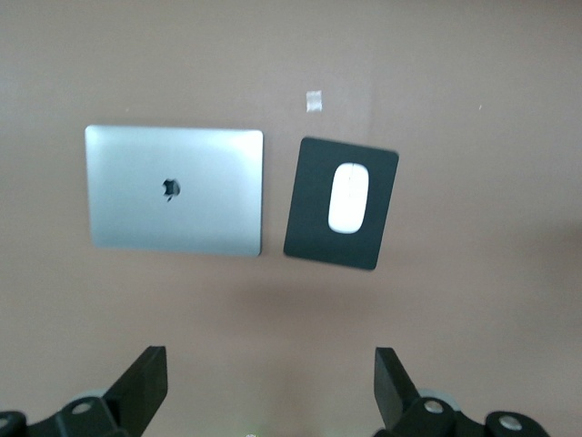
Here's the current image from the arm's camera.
Q: distance between the spot at (x=259, y=329) and the spot at (x=221, y=391) in centimetres? Answer in JSON.
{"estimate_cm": 15.1}
From the spot at (x=139, y=221), how far is the spot at (x=333, y=27) in centimetres? Answer in JSON.
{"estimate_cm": 45.6}
Estimate the camera's range to the spot at (x=521, y=369). I need it in centimetres. Answer in JSON.
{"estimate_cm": 62.5}
Compute the depth of the spot at (x=380, y=267) in camera coordinates. I need it in centimetres. Answer in JSON.
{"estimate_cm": 61.1}
From the camera's point of view, is the spot at (x=259, y=329) more than 100 cm away? Answer in JSON.
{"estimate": false}
Would you say the spot at (x=221, y=391) is behind the spot at (x=333, y=27), depth-wise, from the camera's view? Answer in JSON.
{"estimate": true}
For this image, determine the depth of the spot at (x=139, y=221). I need it in centimetres. Answer in JSON.
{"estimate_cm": 61.5}
what is distance of the spot at (x=512, y=351) to the camera
I need it in centimetres. Answer in JSON.
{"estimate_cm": 62.1}
